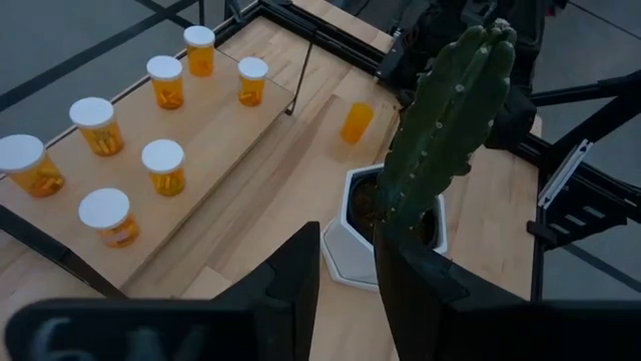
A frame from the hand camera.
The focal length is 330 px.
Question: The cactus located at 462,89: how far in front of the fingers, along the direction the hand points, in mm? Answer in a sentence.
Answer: Ignoring sideways offset, the cactus located at 462,89 is ahead of the fingertips along the tool axis by 143 millimetres.

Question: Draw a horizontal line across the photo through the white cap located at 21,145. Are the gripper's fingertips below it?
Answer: Yes.

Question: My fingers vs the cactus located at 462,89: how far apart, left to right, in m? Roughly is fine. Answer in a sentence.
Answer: With respect to the gripper tips, the lateral displacement of the cactus located at 462,89 is 0.09 metres right.

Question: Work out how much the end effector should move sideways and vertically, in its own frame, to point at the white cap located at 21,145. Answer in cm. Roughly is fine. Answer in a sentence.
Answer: Aligning the claw with the white cap located at 21,145 in the tool frame takes 33 centimetres left and 2 centimetres down.

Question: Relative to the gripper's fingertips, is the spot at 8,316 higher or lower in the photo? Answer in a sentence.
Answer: In the photo, the spot at 8,316 appears lower than the gripper's fingertips.

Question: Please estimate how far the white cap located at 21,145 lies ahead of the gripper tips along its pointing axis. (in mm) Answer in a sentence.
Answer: In the pointing direction, the distance still to close between the jaws and the white cap located at 21,145 is 232 millimetres.

